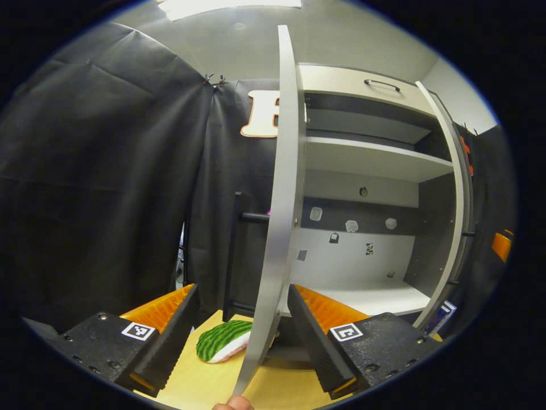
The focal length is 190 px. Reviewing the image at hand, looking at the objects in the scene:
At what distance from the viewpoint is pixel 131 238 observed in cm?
36.9

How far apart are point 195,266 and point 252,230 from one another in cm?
27.8

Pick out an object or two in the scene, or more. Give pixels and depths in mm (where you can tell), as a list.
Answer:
- cabinet (365, 188): 604 mm
- desk (199, 381)

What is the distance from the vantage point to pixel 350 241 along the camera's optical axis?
600mm

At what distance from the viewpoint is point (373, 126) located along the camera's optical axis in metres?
0.52

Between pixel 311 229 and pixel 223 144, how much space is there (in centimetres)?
53.6

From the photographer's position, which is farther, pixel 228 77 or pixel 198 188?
pixel 228 77

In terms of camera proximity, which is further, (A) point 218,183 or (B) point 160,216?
(A) point 218,183

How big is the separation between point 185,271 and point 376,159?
0.79 metres

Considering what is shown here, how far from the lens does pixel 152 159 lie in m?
0.43

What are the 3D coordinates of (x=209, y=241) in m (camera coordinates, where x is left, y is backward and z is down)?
(0.242, -0.651, 0.158)

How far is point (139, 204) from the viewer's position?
1.301 feet

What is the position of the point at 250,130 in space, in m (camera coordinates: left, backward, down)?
(0.085, -0.705, -0.356)

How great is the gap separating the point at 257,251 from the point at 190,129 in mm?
603

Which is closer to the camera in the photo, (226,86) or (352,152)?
(352,152)

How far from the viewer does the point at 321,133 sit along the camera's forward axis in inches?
25.43

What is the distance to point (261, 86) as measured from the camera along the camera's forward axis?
2.428ft

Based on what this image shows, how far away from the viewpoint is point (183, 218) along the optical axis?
0.59 meters
